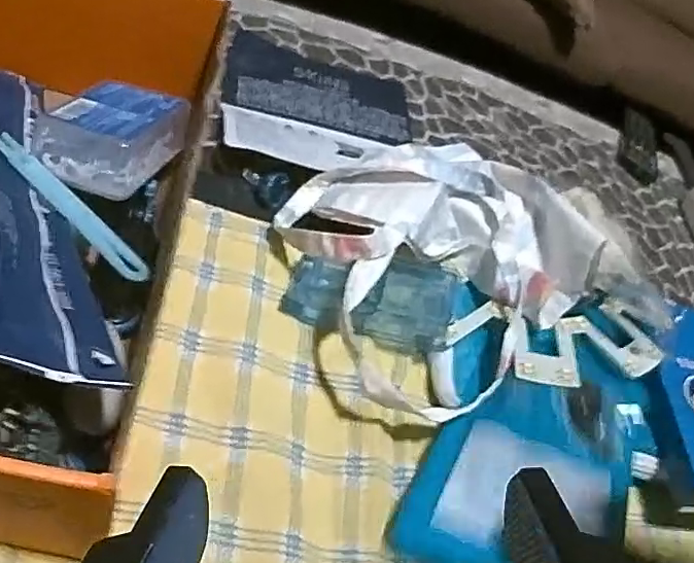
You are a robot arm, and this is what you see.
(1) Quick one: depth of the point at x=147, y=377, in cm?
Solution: ~28.2cm
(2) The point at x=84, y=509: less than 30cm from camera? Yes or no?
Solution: Yes
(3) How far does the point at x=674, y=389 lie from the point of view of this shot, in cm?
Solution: ~36.8cm
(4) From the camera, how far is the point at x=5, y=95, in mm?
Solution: ~315mm
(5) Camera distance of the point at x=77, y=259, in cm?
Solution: ~24.2cm
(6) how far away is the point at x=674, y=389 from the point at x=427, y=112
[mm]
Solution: ~318mm
